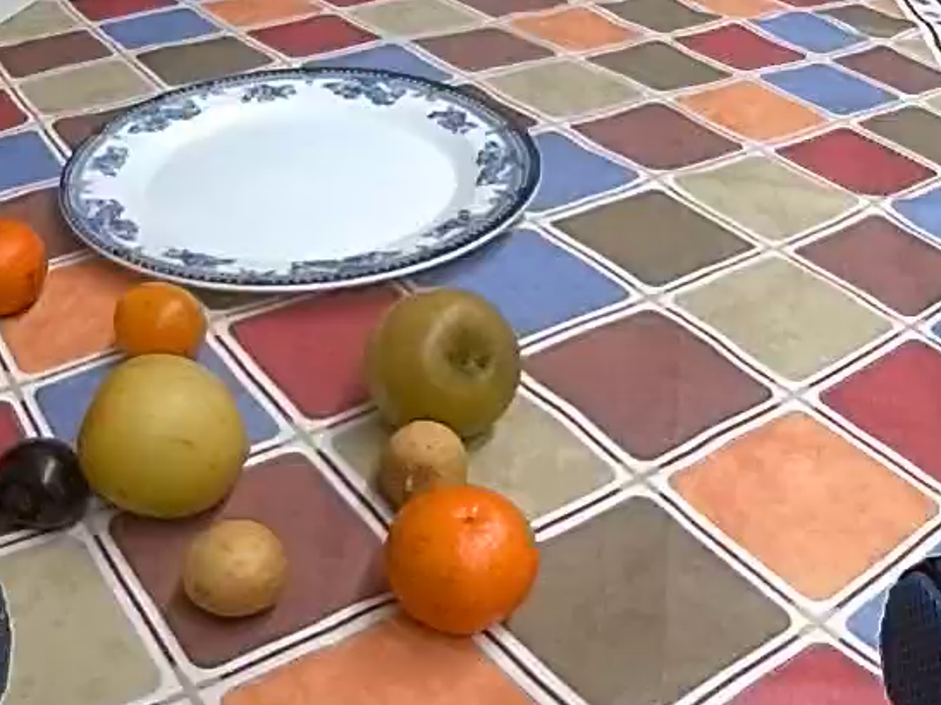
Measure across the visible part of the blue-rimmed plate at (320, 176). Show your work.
Actual size ≈ 21.5 cm
Opposite edges: (63, 209), (535, 150)
Size in the image = √((535 − 63)² + (209 − 150)²) = 476 px
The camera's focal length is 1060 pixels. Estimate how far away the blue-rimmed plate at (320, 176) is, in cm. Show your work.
Depth = focal length × actual size ÷ size in the image = 1060 × 21.5 ÷ 476 = 47.9 cm
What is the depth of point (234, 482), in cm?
29.7
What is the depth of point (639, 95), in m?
0.590
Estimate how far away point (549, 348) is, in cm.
38.1
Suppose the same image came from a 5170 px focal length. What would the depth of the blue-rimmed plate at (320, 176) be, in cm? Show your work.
Depth = focal length × actual size ÷ size in the image = 5170 × 21.5 ÷ 476 = 233.5 cm
